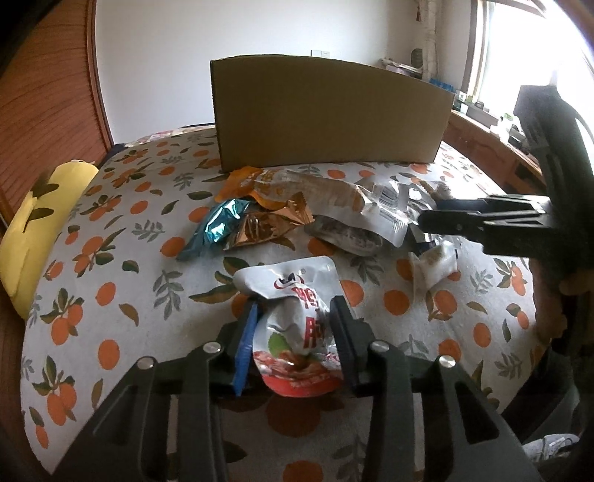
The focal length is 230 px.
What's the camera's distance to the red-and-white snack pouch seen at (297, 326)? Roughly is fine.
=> It's about 103 millimeters away.
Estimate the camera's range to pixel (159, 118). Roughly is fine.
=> I'd estimate 1465 millimeters.
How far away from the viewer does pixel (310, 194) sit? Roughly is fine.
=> Pixel (310, 194) sits about 175 millimeters away.
